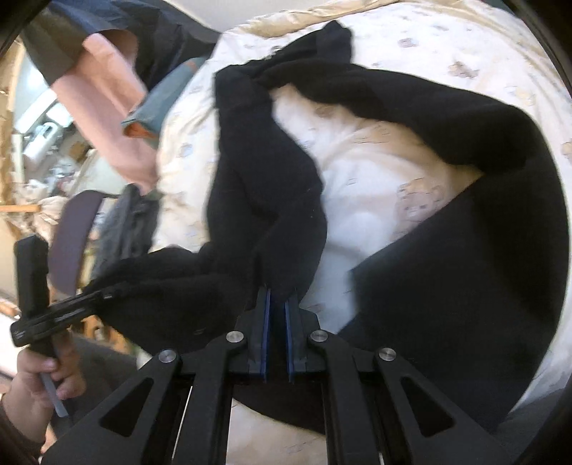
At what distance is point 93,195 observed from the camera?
641 millimetres

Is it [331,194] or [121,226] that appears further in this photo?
[121,226]

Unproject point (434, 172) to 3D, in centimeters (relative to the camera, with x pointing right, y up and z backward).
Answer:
(15.8, 6.7, -17.4)

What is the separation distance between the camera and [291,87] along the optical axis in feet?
1.306

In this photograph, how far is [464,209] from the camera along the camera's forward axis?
0.134 m

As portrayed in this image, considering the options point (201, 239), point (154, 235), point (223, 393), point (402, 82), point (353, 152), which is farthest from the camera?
point (154, 235)

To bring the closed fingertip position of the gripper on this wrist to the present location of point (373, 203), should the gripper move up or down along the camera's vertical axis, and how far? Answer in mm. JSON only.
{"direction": "up", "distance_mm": 73}

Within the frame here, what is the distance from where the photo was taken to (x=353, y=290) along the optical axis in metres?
0.183

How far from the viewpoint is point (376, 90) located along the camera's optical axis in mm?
202

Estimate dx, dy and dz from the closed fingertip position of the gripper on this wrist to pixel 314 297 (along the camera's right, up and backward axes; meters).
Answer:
(0.033, -0.019, -0.073)

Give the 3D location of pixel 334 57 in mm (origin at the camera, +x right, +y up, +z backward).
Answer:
(112, 360, -316)

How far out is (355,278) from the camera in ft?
0.604

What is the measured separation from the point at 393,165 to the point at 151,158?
87.2cm

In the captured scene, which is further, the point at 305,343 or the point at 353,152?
the point at 353,152

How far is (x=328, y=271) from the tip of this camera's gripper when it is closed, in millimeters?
90

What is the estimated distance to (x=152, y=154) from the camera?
73.6 cm

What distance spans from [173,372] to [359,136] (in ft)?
0.975

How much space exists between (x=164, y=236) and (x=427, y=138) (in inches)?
17.40

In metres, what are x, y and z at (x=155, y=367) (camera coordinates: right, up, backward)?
(-0.045, -0.047, -0.062)

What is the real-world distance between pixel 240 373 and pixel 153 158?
920 millimetres

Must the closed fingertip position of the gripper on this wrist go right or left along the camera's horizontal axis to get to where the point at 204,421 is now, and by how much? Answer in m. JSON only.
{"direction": "left", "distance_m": 0.021}

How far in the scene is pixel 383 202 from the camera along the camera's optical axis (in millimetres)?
201

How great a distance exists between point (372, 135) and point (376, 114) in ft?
0.110

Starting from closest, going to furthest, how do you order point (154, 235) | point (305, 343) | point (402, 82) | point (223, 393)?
1. point (223, 393)
2. point (305, 343)
3. point (402, 82)
4. point (154, 235)

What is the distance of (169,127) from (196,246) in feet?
1.340

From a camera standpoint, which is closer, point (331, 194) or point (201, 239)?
point (331, 194)

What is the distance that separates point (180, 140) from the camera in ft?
1.642
